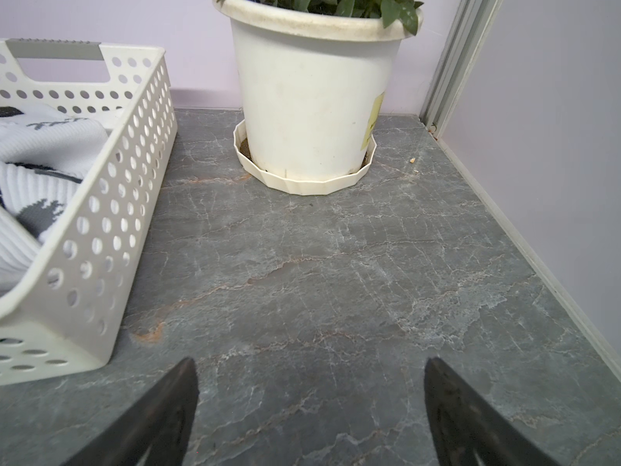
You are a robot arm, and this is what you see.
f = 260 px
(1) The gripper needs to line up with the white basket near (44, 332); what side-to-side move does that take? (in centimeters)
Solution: left 11.8
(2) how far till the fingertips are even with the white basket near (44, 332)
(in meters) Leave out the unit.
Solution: 0.020
